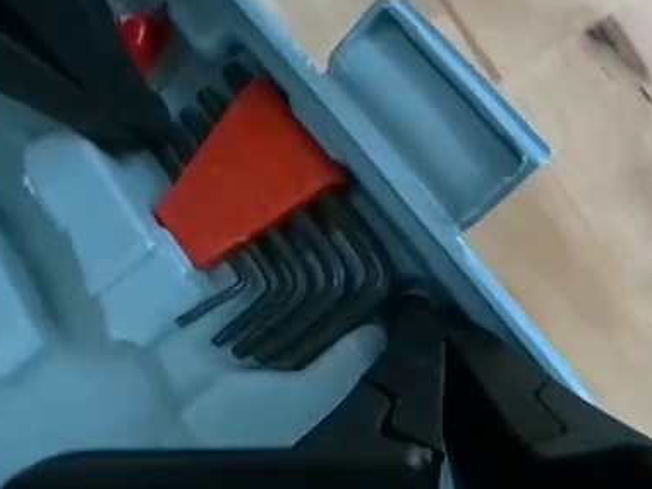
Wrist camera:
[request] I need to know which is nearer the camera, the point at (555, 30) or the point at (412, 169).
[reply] point at (412, 169)
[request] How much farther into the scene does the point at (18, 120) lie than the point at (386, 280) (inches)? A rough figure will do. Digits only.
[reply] 1
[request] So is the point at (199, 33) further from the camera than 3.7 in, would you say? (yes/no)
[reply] yes
